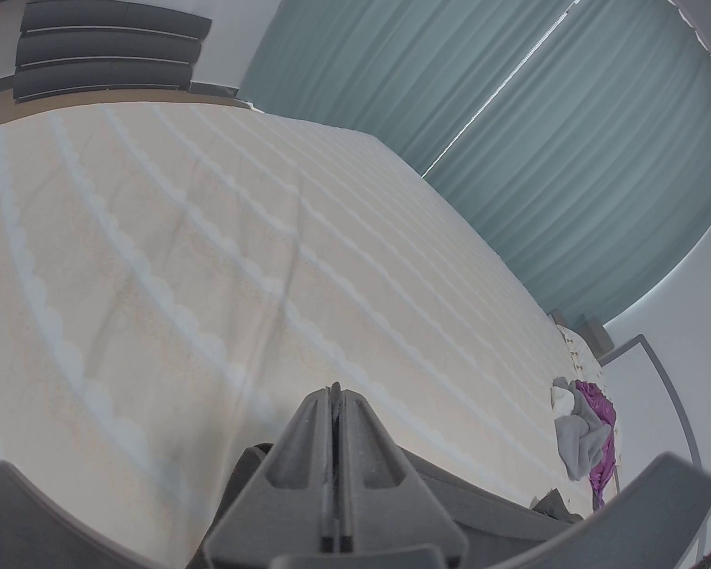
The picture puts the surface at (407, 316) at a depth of 308mm.
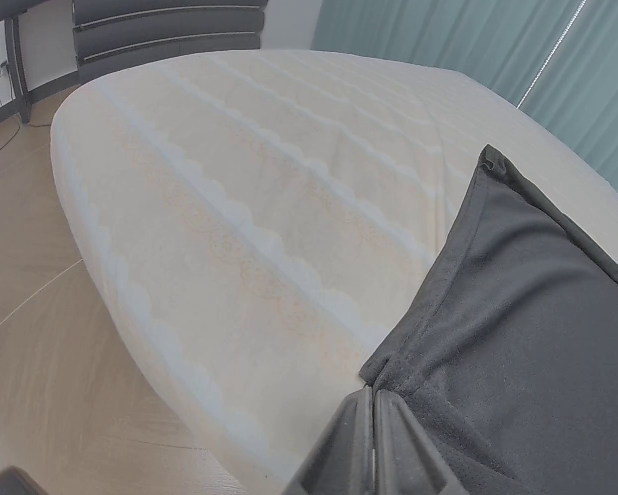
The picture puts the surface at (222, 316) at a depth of 128mm.
